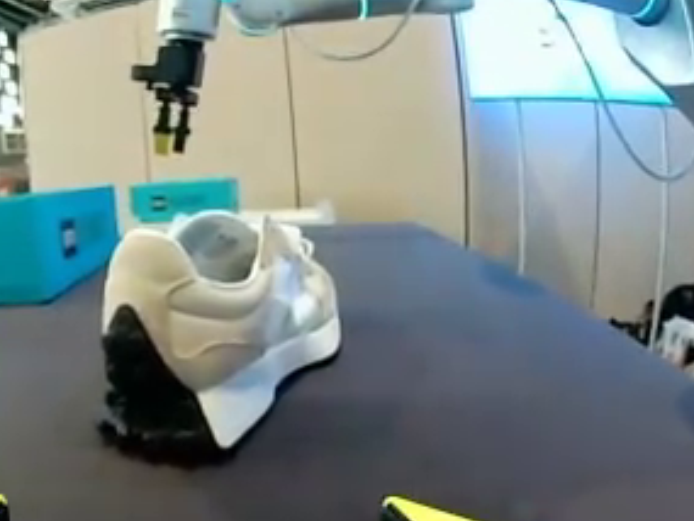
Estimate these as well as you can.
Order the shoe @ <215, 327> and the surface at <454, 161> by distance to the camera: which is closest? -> shoe @ <215, 327>
